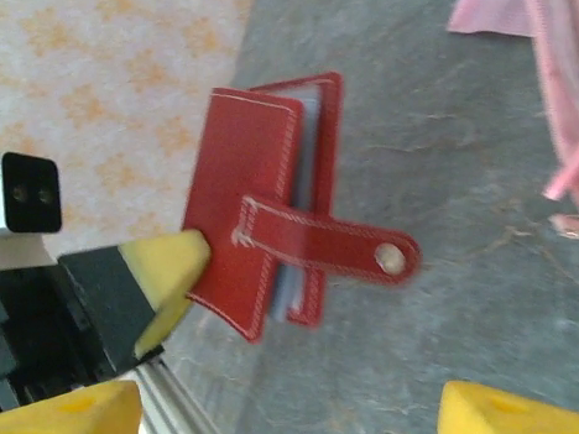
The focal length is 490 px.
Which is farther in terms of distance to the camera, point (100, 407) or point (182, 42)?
point (182, 42)

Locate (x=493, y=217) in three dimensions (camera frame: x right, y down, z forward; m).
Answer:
(0.112, 0.000, 0.266)

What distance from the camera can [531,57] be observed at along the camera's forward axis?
0.268 metres

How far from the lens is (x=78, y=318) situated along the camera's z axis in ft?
0.752

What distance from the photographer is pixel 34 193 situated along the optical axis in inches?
9.97

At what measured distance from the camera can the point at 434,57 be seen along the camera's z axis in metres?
0.331

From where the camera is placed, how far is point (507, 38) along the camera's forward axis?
0.283 m

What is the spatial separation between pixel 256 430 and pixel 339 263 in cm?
28.4

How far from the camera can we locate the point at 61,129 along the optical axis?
608mm

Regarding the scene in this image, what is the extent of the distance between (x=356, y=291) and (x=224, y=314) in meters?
0.147

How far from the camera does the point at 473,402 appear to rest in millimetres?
79

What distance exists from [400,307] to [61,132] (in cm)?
49.6

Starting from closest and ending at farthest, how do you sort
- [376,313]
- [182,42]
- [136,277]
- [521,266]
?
[136,277], [521,266], [376,313], [182,42]

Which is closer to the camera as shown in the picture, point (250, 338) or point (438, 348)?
point (250, 338)

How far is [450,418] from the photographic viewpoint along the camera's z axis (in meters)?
0.086

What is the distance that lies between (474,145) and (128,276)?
0.208 metres

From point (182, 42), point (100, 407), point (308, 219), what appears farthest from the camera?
point (182, 42)

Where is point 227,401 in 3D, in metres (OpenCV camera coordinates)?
(-0.061, 0.178, 0.465)

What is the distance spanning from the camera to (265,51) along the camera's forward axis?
1.851 feet

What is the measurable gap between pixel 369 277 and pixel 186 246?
91 mm

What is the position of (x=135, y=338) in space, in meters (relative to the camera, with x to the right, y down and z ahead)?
(-0.070, 0.055, 0.219)

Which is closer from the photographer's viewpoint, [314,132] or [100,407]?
[100,407]

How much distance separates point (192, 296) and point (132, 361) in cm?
4.2
